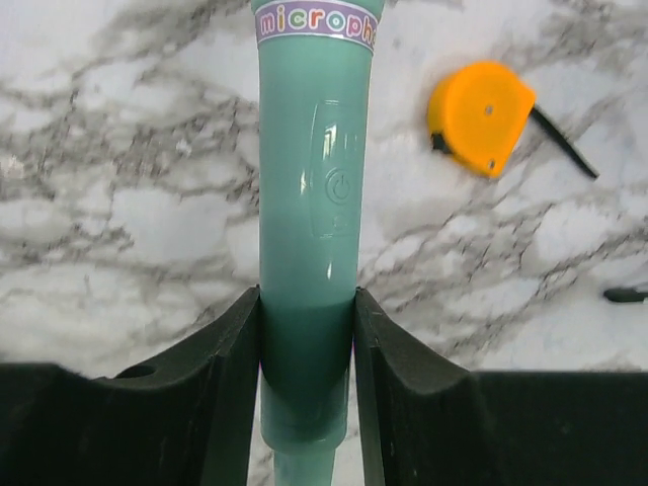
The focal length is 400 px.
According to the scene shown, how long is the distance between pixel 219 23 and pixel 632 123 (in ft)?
0.93

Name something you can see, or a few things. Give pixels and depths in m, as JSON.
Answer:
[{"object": "teal microphone", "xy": [309, 203], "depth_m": 0.115}, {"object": "orange tape measure", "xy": [481, 116], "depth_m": 0.223}]

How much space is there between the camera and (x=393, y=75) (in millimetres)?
226

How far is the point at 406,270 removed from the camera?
0.25m

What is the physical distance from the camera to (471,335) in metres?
0.28

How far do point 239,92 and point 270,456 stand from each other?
0.22 metres

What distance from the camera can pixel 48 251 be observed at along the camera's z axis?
0.647ft

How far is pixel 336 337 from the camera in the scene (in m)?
0.13

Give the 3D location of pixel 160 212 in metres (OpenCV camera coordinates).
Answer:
(-0.087, -0.019, 0.207)

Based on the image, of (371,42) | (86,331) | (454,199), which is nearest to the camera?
(371,42)

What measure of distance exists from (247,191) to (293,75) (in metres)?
0.12

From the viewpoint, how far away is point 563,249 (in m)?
0.28

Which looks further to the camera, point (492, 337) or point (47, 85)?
point (492, 337)

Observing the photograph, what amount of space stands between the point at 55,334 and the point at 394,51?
0.24m

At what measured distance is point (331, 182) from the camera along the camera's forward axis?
4.53 inches

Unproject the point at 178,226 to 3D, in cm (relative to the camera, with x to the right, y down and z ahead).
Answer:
(-7.9, -1.2, 21.1)

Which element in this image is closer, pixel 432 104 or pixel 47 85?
pixel 47 85

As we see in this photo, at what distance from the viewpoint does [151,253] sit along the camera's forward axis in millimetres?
210
